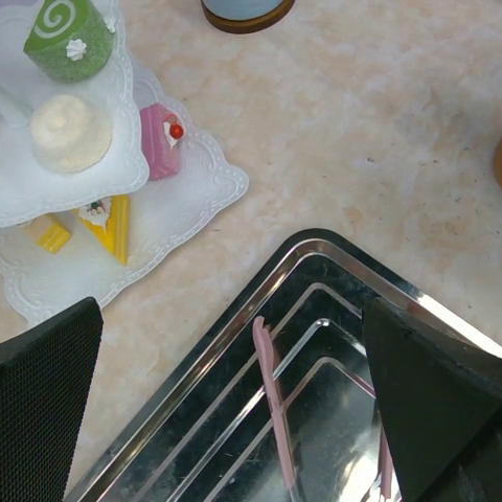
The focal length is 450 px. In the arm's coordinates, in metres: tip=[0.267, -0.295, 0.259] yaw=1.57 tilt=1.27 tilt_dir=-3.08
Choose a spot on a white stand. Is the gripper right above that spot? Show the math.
White stand: at (16, 112)
Spot straight below the gripper: (294, 385)
Offset right in the picture ≈ -0.181 m
Offset up in the picture ≈ 0.182 m
Picture right, in the arm's axes = (cos(yaw), sin(yaw)) = (cos(1.57), sin(1.57)) = (0.001, 1.000)
Picture up, in the arm's axes = (-sin(yaw), cos(yaw)) = (-1.000, 0.001)
Move = offset right × picture right + offset up × picture up = -0.181 × (0.001, 1.000) + 0.182 × (-1.000, 0.001) = (-0.182, -0.181) m
Goal = tip + move = (0.267, -0.295) + (-0.182, -0.181) = (0.085, -0.476) m
Length of the move = √((-0.182)² + (-0.181)²) = 0.257 m
Lined up (within 0.02 m)? 0.257 ≥ 0.02, so no
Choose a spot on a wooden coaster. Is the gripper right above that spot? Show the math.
Wooden coaster: at (252, 25)
Spot straight below the gripper: (294, 385)
Offset right in the picture ≈ -0.022 m
Offset up in the picture ≈ 0.374 m
Picture right, in the arm's axes = (cos(yaw), sin(yaw)) = (cos(1.57), sin(1.57)) = (0.001, 1.000)
Picture up, in the arm's axes = (-sin(yaw), cos(yaw)) = (-1.000, 0.001)
Move = offset right × picture right + offset up × picture up = -0.022 × (0.001, 1.000) + 0.374 × (-1.000, 0.001) = (-0.374, -0.022) m
Goal = tip + move = (0.267, -0.295) + (-0.374, -0.022) = (-0.107, -0.317) m
Length of the move = √((-0.374)² + (-0.022)²) = 0.375 m
Lined up (within 0.02 m)? 0.375 ≥ 0.02, so no
